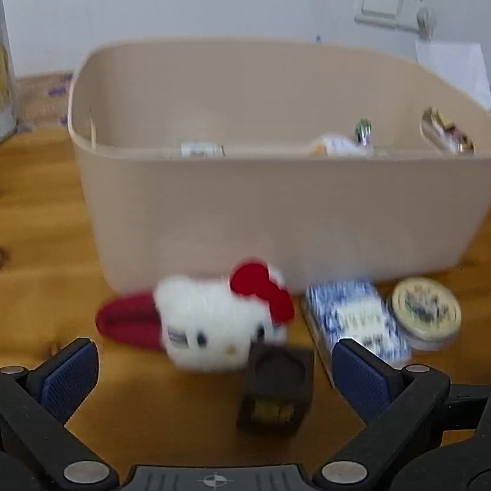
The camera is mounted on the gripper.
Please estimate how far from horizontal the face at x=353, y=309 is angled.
1°
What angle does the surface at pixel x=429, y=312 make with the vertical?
88°
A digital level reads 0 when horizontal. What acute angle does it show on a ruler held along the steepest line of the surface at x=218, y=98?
86°
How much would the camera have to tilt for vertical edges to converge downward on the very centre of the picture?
49°
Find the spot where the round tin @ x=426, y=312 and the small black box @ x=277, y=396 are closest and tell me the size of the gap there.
79 mm
